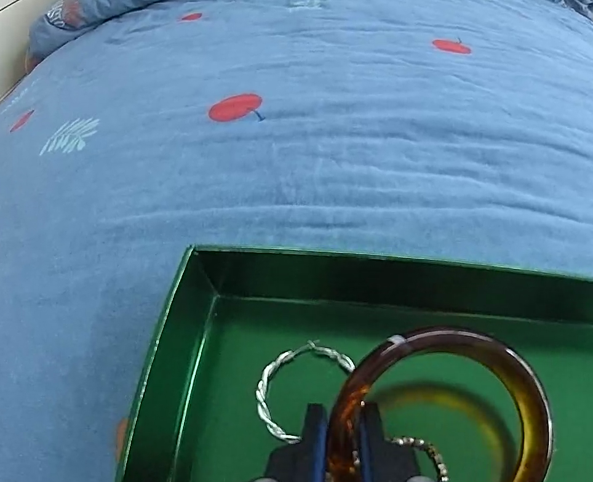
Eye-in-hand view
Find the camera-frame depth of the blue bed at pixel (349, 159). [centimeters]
22.6 centimeters
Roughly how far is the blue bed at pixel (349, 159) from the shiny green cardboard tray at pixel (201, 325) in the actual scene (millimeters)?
133 millimeters
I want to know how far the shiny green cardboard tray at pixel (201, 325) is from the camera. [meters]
0.151 meters
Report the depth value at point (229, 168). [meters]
0.234 meters
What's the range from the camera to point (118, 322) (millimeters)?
169 millimeters
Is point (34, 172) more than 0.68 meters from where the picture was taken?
no
